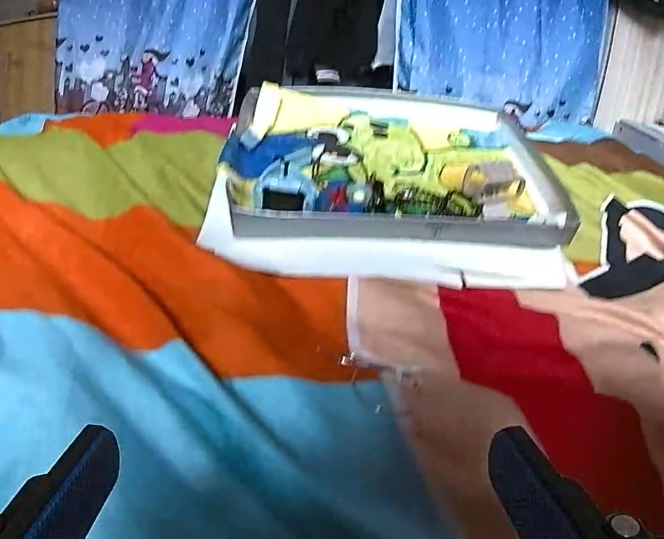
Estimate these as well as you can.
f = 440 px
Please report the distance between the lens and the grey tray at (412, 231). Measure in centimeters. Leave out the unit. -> 38.7
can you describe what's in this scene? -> a shallow grey-sided box full of small colourful bits sits on a bright, multicoloured blanket, with something white under it. a small, thin, shiny item lies on the blanket in front, between two dark gripper tips. blue patterned curtains hang in the background.
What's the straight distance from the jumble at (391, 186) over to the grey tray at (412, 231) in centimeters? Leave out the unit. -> 8.3
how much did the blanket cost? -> i can't tell its price from a photo.
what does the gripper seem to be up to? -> it looks like it may be about to pick up the small shiny item on the blanket, perhaps to put it in the box.
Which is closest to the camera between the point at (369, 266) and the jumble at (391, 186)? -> point at (369, 266)
